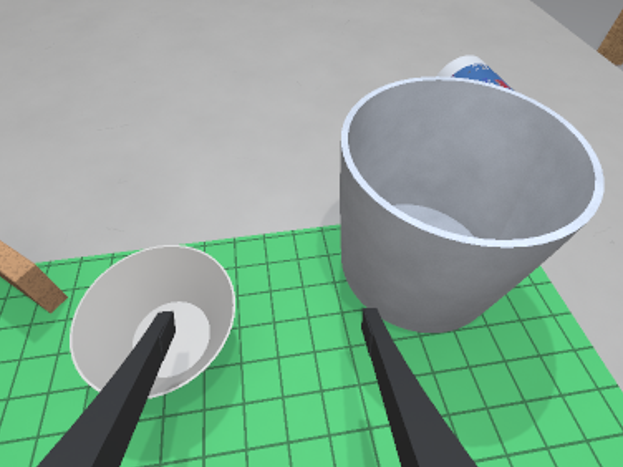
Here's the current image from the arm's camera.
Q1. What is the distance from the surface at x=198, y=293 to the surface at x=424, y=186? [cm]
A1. Approximately 18 cm

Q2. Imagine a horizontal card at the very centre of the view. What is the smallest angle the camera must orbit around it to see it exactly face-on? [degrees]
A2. Approximately 36 deg

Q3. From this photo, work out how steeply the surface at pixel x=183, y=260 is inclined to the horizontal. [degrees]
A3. Approximately 62 deg

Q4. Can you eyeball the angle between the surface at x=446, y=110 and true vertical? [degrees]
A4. Approximately 4 deg

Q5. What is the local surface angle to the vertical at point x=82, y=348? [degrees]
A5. Approximately 28 deg

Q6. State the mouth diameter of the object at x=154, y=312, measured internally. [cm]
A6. Approximately 8 cm

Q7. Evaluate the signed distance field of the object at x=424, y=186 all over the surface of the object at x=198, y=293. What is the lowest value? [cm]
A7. Approximately 7 cm

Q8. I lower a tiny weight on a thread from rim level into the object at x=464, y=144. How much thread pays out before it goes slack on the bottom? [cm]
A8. Approximately 10 cm

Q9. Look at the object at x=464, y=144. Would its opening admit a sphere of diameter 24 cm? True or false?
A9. False

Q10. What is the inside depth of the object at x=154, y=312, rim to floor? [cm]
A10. Approximately 4 cm

